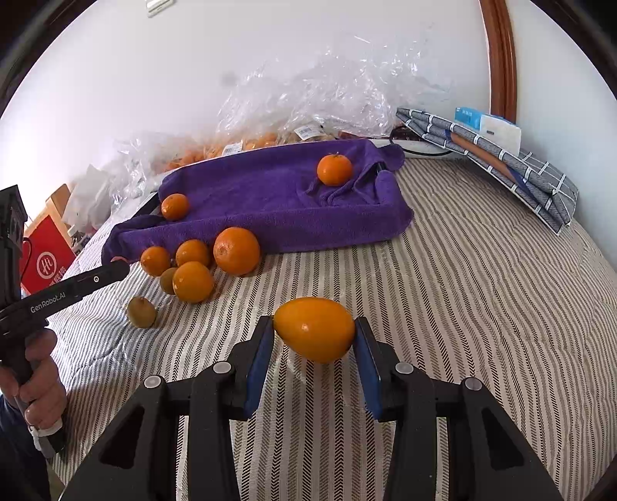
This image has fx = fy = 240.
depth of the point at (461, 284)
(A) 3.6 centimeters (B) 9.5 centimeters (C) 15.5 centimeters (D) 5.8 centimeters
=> C
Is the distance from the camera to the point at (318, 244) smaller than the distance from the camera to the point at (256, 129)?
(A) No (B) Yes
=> B
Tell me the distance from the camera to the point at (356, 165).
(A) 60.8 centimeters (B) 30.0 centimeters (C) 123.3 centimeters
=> B
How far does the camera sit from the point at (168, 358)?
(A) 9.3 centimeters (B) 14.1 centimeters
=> B
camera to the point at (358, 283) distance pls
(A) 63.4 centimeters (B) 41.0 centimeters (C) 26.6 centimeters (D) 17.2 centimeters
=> D
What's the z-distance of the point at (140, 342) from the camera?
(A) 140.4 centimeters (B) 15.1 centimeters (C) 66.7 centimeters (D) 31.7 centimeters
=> B
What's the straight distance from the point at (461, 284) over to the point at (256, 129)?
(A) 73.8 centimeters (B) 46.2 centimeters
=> B
